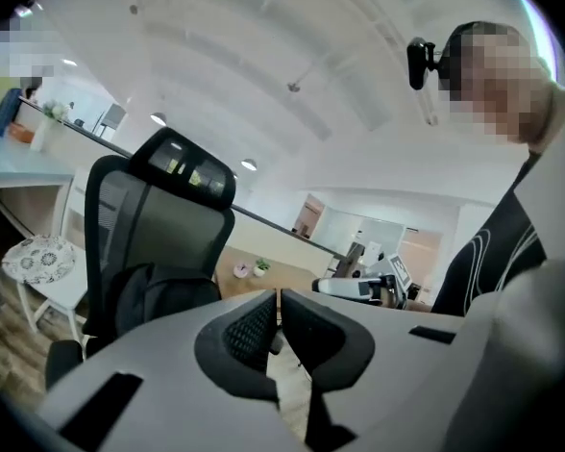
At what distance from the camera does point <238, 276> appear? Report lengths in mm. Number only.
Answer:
624
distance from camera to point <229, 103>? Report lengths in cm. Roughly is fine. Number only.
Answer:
275
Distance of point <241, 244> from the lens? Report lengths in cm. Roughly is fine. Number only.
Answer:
105
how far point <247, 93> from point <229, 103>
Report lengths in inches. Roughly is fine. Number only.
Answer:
24
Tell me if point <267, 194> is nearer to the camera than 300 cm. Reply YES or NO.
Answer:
NO
